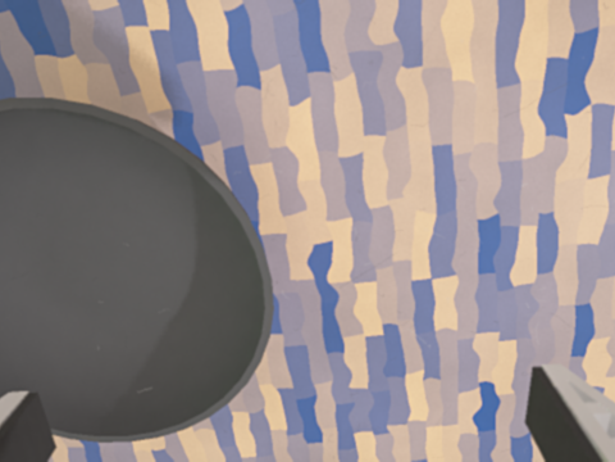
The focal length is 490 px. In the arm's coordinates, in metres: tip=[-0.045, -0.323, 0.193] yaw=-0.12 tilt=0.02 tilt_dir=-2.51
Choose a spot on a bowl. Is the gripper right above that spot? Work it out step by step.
Bowl: at (89, 270)
Where the gripper would land: (309, 218)
Offset right in the image: about -0.086 m
Offset up in the image: about -0.016 m
Image right, in the arm's axes = (cos(yaw), sin(yaw)) = (cos(-0.12), sin(-0.12)) = (0.993, -0.120)
Image up, in the arm's axes = (-sin(yaw), cos(yaw)) = (0.120, 0.993)
Move = offset right * image right + offset up * image up = -0.086 * (0.993, -0.120) + (-0.016) * (0.120, 0.993) = (-0.087, -0.006) m
New position = tip + move = (-0.045, -0.323) + (-0.087, -0.006) = (-0.132, -0.329) m
Distance to move = sqrt((-0.087)^2 + (-0.006)^2) = 0.087 m
Lined up (within 0.02 m)? 0.087 >= 0.02, so no
